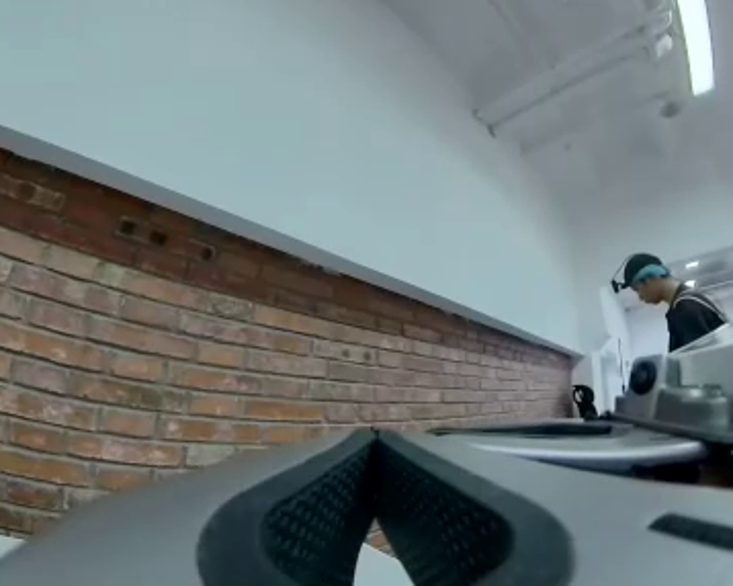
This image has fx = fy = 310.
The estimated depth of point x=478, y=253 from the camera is 1.38 metres.
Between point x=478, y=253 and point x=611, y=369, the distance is 2.51 metres.
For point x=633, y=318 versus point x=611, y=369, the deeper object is point x=633, y=318.
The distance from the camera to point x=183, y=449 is 0.59 metres.
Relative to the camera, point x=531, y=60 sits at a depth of 1.71 metres.
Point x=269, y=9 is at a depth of 0.81 metres.
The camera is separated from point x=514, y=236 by 1.78 metres.
